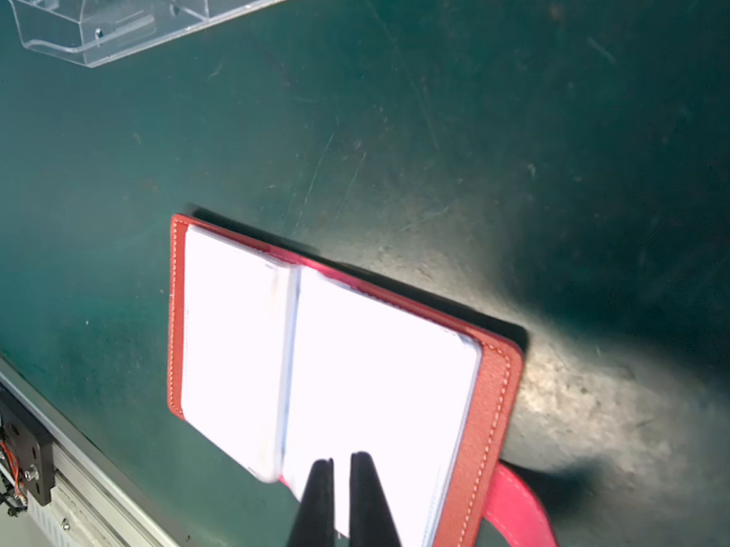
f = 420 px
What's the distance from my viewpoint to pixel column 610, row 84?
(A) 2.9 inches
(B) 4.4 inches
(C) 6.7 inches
B
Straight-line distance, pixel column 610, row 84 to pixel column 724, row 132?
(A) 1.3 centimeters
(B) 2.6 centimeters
B
